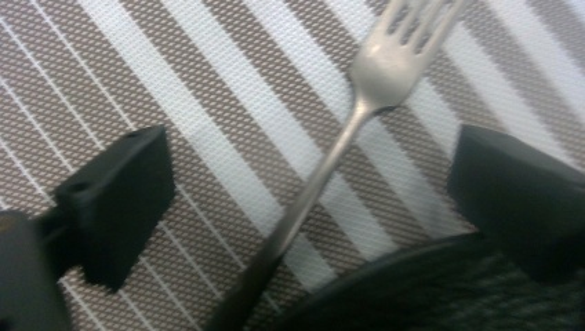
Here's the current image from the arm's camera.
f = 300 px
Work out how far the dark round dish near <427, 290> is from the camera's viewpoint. Somewhere near 8 centimetres.
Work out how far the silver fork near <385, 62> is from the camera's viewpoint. Somewhere near 10 centimetres.
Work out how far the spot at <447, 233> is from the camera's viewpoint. Somewhere near 10 centimetres.
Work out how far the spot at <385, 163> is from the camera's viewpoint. Somewhere near 10 centimetres.
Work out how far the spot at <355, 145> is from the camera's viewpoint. Somewhere near 10 centimetres.
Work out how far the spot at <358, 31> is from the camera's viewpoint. Somewhere near 11 centimetres.
